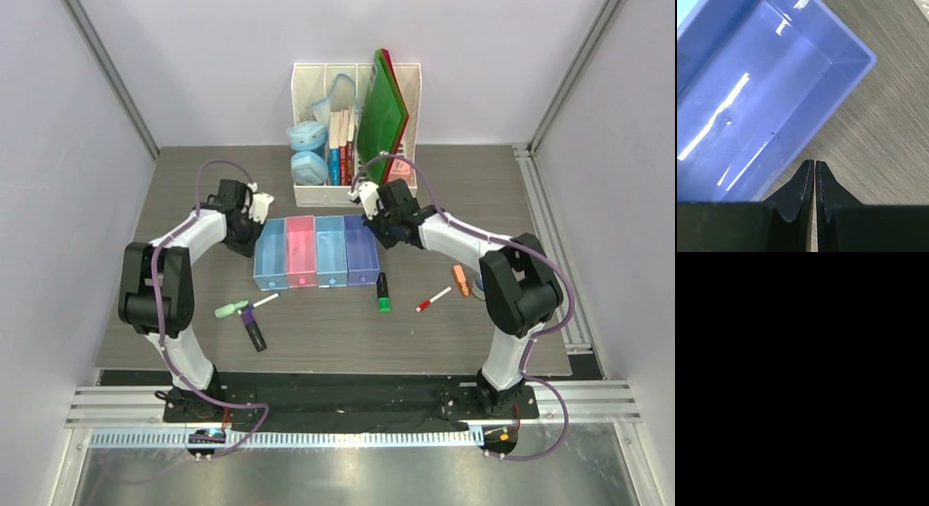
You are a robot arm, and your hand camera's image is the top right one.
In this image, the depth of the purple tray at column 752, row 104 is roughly 187 millimeters.
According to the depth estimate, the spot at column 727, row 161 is 190 millimeters from the camera.
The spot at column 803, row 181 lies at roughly 105 millimeters from the camera.
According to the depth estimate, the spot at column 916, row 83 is 199 millimeters from the camera.
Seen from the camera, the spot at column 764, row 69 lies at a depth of 184 millimeters.
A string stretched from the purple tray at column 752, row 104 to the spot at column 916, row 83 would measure 128 millimeters.
